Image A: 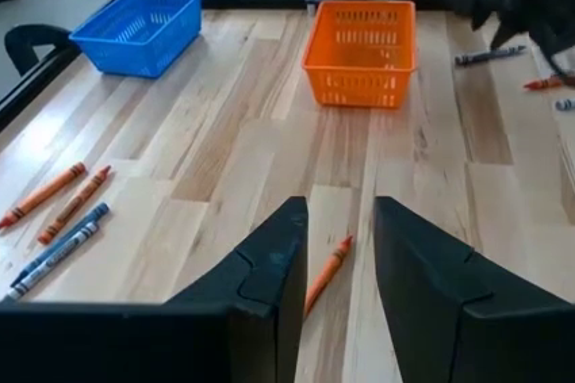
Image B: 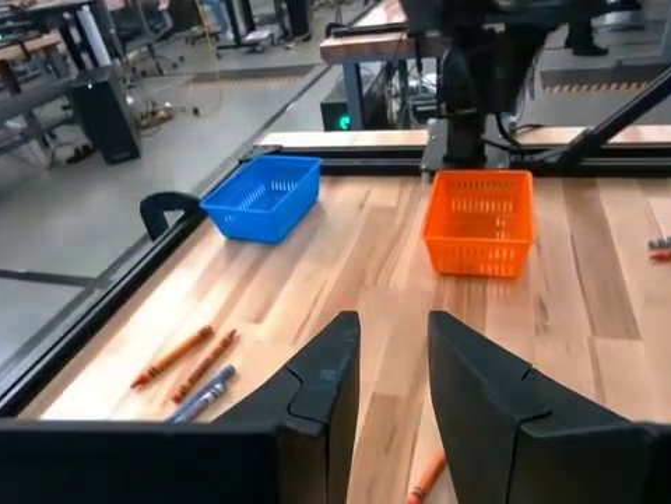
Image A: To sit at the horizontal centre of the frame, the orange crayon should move right.
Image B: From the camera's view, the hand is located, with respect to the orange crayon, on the right.
